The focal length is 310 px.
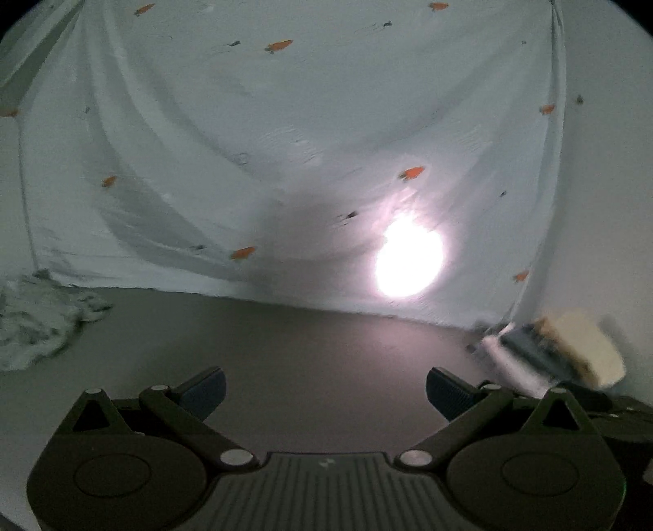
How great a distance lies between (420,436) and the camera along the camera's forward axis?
48.0cm

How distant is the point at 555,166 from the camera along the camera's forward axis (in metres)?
0.710

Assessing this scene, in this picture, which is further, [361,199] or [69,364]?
[361,199]

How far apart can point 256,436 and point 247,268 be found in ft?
1.550

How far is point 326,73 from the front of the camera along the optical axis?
596mm

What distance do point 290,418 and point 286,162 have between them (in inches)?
22.27

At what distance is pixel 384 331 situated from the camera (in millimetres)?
813

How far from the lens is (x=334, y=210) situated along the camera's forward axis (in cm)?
74.2

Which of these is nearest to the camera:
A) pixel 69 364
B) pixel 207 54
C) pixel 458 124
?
pixel 69 364

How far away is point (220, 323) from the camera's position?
71.7cm

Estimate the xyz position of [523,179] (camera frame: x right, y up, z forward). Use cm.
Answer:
(58.8, 34.3, 72.8)

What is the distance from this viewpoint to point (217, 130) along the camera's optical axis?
0.633 metres

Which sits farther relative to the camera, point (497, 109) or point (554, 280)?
point (554, 280)

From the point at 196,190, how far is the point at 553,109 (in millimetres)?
1102

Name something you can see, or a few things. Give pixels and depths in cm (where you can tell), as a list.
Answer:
- dark table [286,347]: 67.1 cm
- crumpled pale garment [36,323]
- plain white wall [604,184]

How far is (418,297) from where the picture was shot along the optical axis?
0.876 metres

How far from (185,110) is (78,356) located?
625 mm

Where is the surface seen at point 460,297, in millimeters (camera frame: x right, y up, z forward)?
(412, -10, 880)
